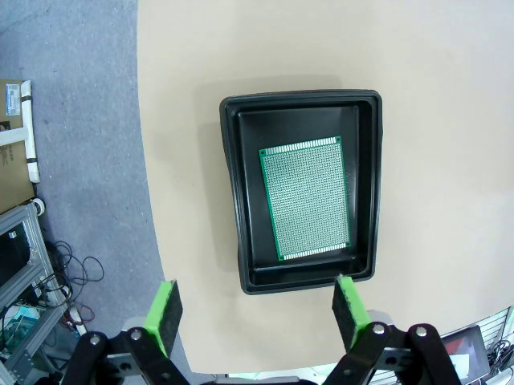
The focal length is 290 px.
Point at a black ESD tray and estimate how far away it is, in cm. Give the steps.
Pixel: (263, 120)
Edge pixels: (233, 195), (379, 185)
Span in the image = sqrt((379 - 233)^2 + (195 - 185)^2) = 146 px
Physical span: about 13.2 cm
Depth = focal length * physical span / span in the image = 290 * 13.2 / 146 = 26.2 cm
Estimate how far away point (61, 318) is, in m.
1.372
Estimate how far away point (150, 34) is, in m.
0.230
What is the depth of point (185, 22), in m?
0.229
